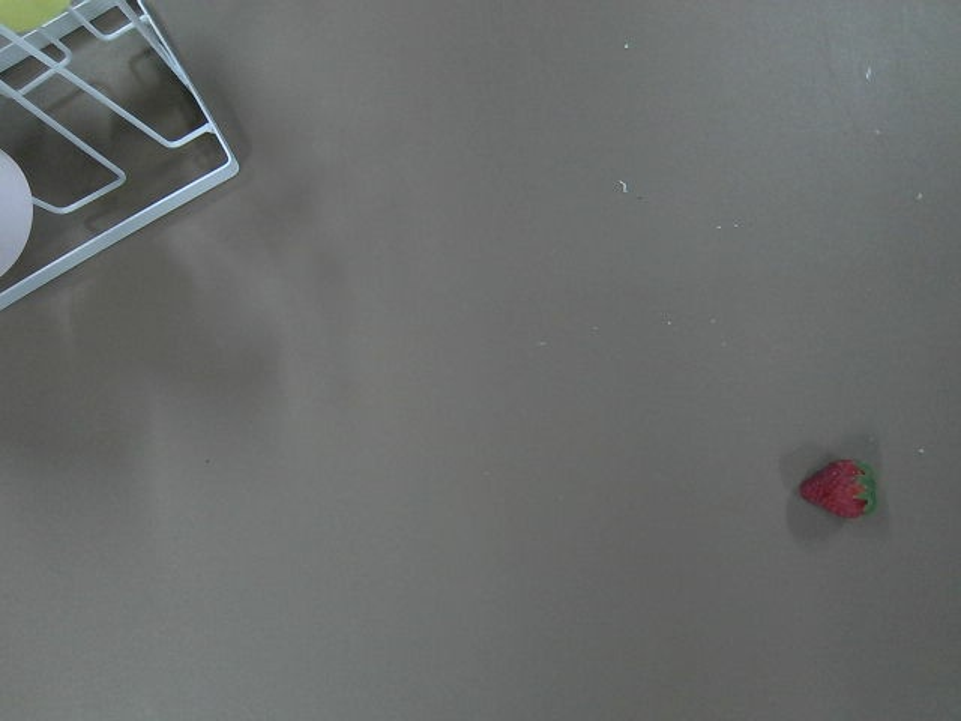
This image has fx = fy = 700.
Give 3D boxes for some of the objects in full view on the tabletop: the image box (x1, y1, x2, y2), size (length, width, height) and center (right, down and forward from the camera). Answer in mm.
red strawberry: [800, 460, 875, 518]; [30, 29, 29]; [194, 69, 381] mm

